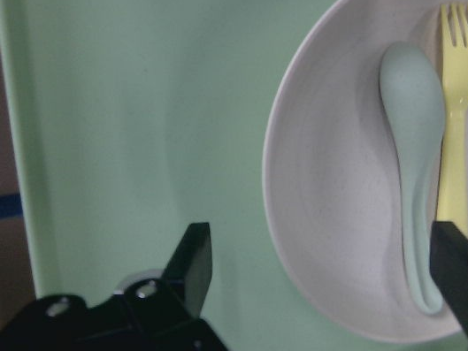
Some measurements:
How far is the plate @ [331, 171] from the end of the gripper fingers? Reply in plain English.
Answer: Around 51 millimeters to the plate @ [331, 171].
